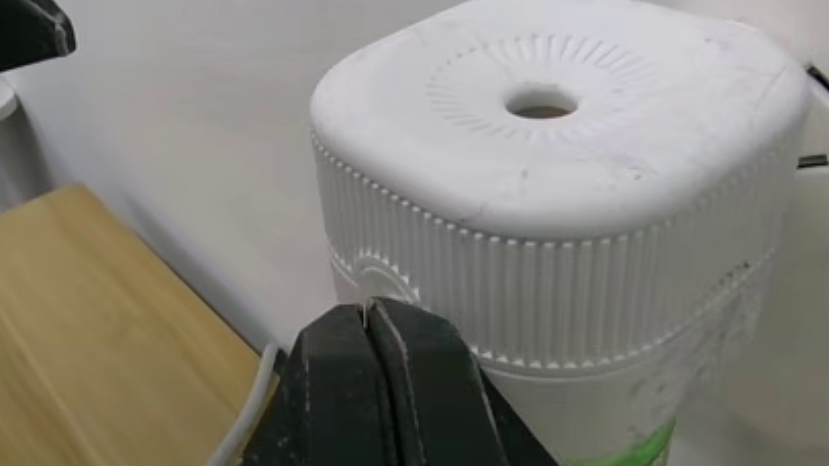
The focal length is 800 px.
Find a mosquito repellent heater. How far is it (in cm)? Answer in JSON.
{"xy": [556, 168], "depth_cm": 8.9}
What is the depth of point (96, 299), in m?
0.517
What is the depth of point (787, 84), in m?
0.102
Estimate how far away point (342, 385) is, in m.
0.074
